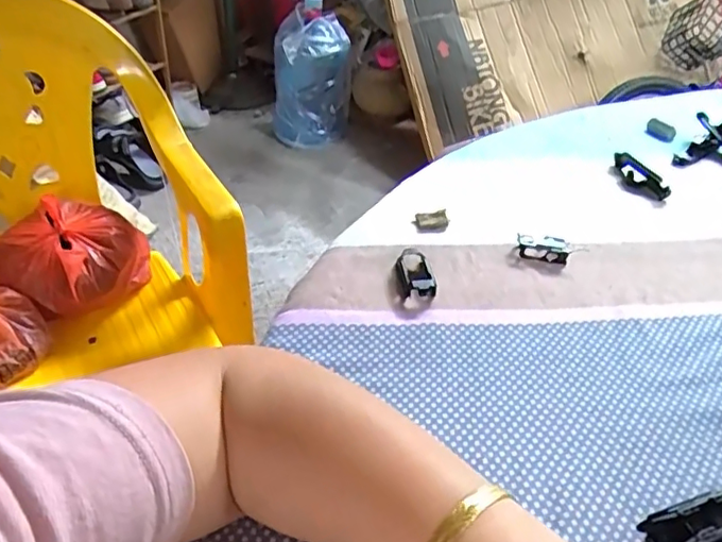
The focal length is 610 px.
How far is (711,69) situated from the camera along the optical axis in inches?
82.52

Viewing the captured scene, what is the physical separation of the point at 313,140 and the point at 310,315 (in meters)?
2.02

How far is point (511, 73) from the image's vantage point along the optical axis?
7.024 feet

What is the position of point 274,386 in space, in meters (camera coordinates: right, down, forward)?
(-0.039, 0.052, 0.273)

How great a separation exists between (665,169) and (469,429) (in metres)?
0.39

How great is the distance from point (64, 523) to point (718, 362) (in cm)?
39.0

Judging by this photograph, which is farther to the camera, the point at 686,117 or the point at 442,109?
the point at 442,109

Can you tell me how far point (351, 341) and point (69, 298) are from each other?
2.450 feet

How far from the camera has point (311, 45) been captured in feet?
7.14

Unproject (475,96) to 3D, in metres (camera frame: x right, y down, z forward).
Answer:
(0.396, -0.606, 2.106)

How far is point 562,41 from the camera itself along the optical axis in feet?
7.14

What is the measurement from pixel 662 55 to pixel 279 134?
143.0 centimetres

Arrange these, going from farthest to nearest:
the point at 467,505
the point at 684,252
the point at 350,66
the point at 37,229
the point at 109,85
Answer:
the point at 350,66
the point at 109,85
the point at 37,229
the point at 684,252
the point at 467,505

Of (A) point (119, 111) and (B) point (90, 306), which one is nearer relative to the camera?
(B) point (90, 306)

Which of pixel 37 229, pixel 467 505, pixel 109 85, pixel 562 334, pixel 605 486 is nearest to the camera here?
pixel 467 505

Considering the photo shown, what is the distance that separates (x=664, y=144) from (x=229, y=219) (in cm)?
57.8

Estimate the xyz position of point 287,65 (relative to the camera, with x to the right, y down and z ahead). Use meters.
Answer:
(-0.264, -0.734, 2.169)

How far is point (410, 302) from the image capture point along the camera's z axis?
1.407ft

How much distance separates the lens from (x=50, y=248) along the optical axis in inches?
38.04

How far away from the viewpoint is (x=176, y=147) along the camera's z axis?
106.7cm

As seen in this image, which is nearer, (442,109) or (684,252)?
(684,252)

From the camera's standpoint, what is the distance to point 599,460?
13.57 inches

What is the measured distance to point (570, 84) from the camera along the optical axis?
2.16 m
